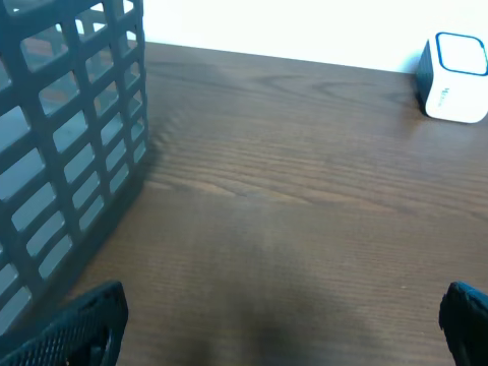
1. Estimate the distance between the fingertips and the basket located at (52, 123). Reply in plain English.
From the end effector fingertips to the basket located at (52, 123) it is 14.5 centimetres.
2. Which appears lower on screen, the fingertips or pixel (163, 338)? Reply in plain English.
In the image, pixel (163, 338) appears lower than the fingertips.
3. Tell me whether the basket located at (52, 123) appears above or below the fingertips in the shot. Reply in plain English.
The basket located at (52, 123) appears above the fingertips in the shot.
